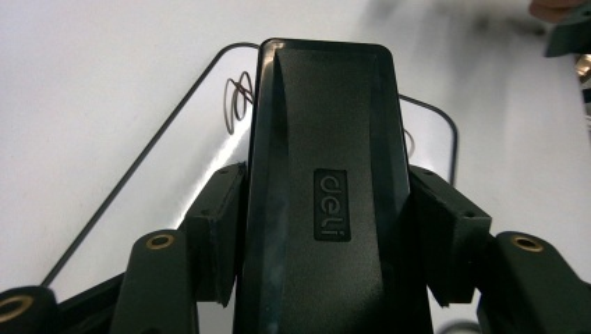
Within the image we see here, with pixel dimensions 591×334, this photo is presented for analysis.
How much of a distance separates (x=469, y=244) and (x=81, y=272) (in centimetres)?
14.6

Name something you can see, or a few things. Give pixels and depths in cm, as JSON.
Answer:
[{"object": "black eraser", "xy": [324, 195], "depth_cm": 7.7}]

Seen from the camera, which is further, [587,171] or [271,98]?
[587,171]

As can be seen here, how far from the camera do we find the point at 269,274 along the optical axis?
0.226 ft

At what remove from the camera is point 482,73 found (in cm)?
22.9

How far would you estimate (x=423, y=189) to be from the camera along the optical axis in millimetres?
77

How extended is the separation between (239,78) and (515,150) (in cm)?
18.3

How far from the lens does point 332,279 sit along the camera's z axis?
69mm

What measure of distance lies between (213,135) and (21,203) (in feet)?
0.313

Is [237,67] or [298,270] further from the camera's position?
[237,67]

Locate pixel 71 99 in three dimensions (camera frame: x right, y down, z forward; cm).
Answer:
(-13.1, -4.0, 17.5)

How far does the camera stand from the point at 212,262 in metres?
0.064

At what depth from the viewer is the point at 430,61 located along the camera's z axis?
229 millimetres

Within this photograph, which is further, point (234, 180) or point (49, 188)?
point (49, 188)

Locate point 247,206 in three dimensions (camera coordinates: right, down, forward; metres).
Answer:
(-0.012, 0.010, 0.076)

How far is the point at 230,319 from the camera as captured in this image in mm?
123

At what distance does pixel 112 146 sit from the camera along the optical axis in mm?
163

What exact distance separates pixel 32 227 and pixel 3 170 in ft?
0.123
